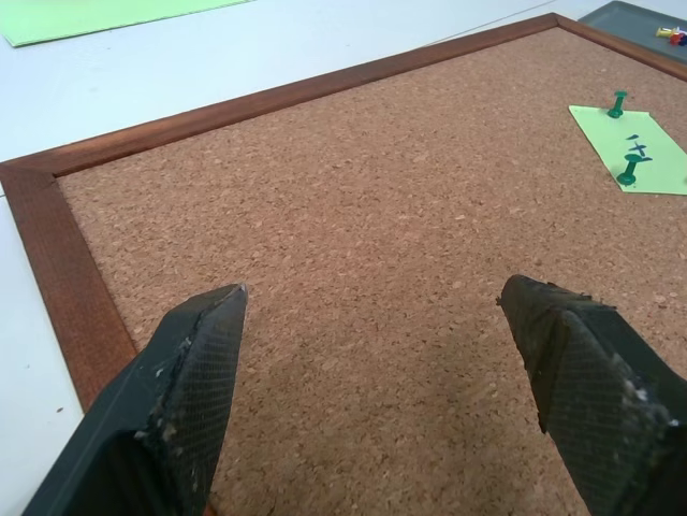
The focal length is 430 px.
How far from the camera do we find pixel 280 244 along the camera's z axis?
0.15 metres

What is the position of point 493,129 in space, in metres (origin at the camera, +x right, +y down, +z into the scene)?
(0.078, -0.068, 0.216)

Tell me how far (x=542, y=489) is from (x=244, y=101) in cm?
20.5

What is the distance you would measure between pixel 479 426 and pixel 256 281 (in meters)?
0.08

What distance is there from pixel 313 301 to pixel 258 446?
0.157 ft

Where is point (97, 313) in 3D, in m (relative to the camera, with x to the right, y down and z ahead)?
(-0.075, 0.016, 0.128)

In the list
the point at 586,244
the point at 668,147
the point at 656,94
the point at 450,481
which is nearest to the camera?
the point at 450,481

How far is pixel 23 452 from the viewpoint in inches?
4.26

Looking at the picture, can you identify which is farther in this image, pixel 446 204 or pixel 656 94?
pixel 656 94

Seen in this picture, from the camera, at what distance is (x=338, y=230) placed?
161 millimetres

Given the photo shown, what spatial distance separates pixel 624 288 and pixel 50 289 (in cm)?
19.6

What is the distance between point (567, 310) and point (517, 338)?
2.7cm

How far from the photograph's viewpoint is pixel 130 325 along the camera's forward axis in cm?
12.9

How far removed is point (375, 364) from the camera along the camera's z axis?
0.12 meters

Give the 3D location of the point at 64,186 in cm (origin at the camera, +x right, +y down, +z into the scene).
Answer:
(-11.1, -3.0, 16.8)

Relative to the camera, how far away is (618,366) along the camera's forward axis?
0.06 meters

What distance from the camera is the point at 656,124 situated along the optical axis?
23.1 cm

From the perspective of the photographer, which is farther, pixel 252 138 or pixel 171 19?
pixel 171 19

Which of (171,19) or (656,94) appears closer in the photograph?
(656,94)

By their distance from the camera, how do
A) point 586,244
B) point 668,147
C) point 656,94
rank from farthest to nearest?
point 656,94 → point 668,147 → point 586,244

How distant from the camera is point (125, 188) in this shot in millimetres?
170

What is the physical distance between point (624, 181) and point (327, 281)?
0.15 m

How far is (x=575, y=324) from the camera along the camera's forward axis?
0.241ft
